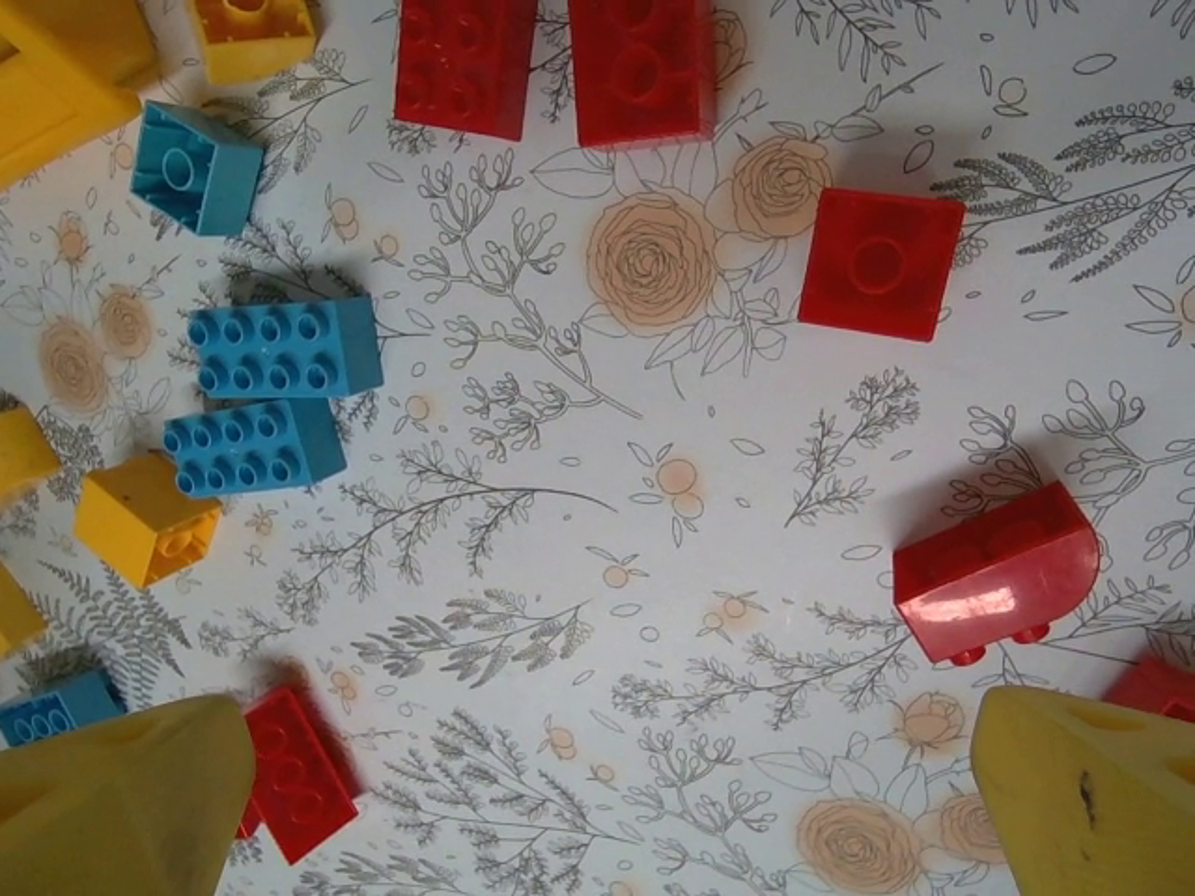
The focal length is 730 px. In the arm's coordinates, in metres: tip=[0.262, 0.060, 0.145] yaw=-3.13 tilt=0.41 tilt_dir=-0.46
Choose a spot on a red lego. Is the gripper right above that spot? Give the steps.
Red lego: pixel (641, 51)
Going straight down, the gripper lands at: (772, 457)
Gap right in the image ≈ -0.032 m
Gap up in the image ≈ 0.106 m
Image right, in the arm's axes = (cos(yaw), sin(yaw)) = (cos(-3.13), sin(-3.13)) = (-1.000, -0.012)
Image up, in the arm's axes = (-sin(yaw), cos(yaw)) = (0.012, -1.000)
Move = gap right · image right + gap up · image up = -0.032 · (-1.000, -0.012) + 0.106 · (0.012, -1.000) = (0.033, -0.106) m
Target = tip + move = (0.262, 0.060) + (0.033, -0.106) = (0.295, -0.046) m
Distance to move = √(0.033² + (-0.106)²) = 0.111 m
Lined up (within 0.02 m)? 0.111 ≥ 0.02, so no
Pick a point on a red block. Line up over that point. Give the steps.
Red block: pixel (882, 256)
Going straight down, the gripper lands at: (772, 457)
Gap right in the image ≈ 0.027 m
Gap up in the image ≈ 0.058 m
Image right, in the arm's axes = (cos(yaw), sin(yaw)) = (cos(-3.13), sin(-3.13)) = (-1.000, -0.012)
Image up, in the arm's axes = (-sin(yaw), cos(yaw)) = (0.012, -1.000)
Move = gap right · image right + gap up · image up = 0.027 · (-1.000, -0.012) + 0.058 · (0.012, -1.000) = (-0.026, -0.058) m
Target = tip + move = (0.262, 0.060) + (-0.026, -0.058) = (0.236, 0.002) m
Distance to move = √((-0.026)² + (-0.058)²) = 0.064 m
Lined up already (within 0.02 m)? 0.064 ≥ 0.02, so no
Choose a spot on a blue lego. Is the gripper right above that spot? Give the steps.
Blue lego: pixel (196, 168)
Going straight down, the gripper lands at: (772, 457)
Gap right in the image ≈ -0.180 m
Gap up in the image ≈ 0.089 m
Image right, in the arm's axes = (cos(yaw), sin(yaw)) = (cos(-3.13), sin(-3.13)) = (-1.000, -0.012)
Image up, in the arm's axes = (-sin(yaw), cos(yaw)) = (0.012, -1.000)
Move = gap right · image right + gap up · image up = -0.180 · (-1.000, -0.012) + 0.089 · (0.012, -1.000) = (0.181, -0.087) m
Target = tip + move = (0.262, 0.060) + (0.181, -0.087) = (0.443, -0.027) m
Distance to move = √(0.181² + (-0.087)²) = 0.201 m
Lined up (within 0.02 m)? 0.201 ≥ 0.02, so no
